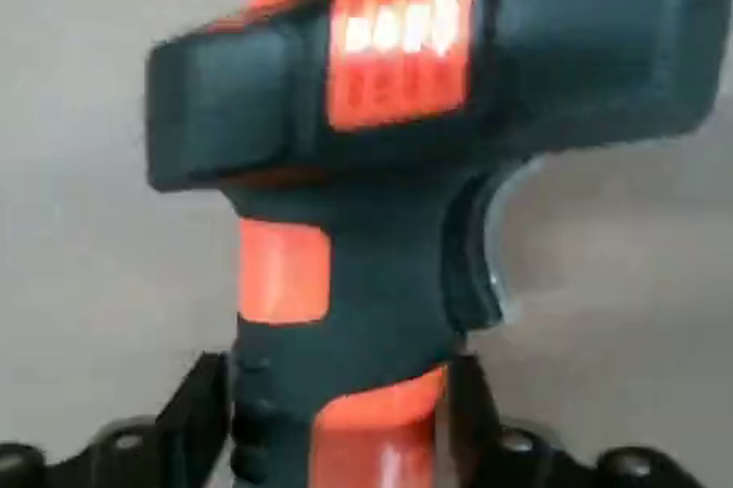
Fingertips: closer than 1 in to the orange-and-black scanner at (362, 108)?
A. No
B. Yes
A
